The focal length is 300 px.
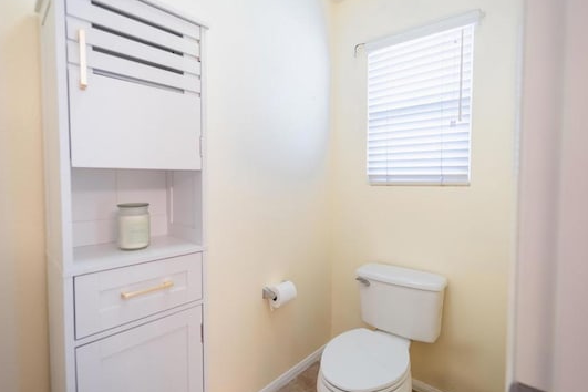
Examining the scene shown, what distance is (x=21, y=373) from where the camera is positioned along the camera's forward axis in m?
1.02

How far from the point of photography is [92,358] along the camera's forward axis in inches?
35.1

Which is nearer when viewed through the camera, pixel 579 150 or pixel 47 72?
pixel 579 150

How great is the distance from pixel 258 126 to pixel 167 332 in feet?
3.40

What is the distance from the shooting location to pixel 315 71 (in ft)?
6.28

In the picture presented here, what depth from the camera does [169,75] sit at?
3.37ft

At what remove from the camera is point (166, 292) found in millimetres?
1050

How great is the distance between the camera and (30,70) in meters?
0.99

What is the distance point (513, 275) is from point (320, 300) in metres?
1.82

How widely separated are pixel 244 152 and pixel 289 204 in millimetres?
447

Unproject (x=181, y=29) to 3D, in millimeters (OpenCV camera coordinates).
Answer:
(-405, -596, 1040)

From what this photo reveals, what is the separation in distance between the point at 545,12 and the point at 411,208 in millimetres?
1510

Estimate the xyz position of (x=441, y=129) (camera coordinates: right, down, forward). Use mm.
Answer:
(808, -369, 1635)

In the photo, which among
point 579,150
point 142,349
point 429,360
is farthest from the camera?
point 429,360

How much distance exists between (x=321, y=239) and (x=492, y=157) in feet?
3.59

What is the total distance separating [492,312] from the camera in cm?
152

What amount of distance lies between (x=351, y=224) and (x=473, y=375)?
104 centimetres

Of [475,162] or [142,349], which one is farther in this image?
[475,162]

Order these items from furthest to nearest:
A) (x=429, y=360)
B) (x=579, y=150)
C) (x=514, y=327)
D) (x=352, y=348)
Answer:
1. (x=429, y=360)
2. (x=352, y=348)
3. (x=514, y=327)
4. (x=579, y=150)

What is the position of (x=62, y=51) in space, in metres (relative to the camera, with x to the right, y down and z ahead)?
(-0.64, -0.40, 0.80)

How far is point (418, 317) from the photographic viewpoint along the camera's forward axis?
155cm

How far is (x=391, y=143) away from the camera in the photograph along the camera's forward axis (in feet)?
5.95
